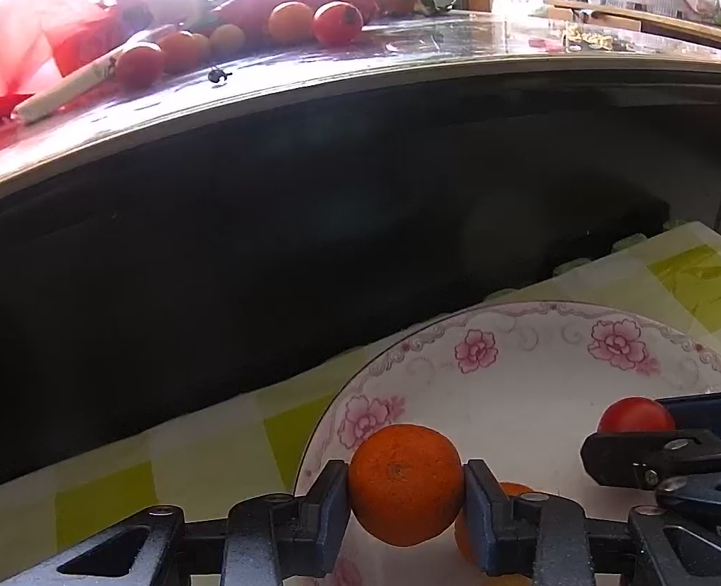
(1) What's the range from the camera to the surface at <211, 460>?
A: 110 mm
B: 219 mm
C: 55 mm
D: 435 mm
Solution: B
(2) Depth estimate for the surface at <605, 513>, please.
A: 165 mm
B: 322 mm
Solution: A
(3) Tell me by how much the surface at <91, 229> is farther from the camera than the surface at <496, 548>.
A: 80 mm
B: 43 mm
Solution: A
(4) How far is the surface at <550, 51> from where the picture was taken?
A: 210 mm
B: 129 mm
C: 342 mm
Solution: A
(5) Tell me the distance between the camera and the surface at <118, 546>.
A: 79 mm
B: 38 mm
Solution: A
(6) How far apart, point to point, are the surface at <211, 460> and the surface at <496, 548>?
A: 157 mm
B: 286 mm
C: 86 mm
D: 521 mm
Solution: A
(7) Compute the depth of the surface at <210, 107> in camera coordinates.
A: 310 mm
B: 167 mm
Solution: B
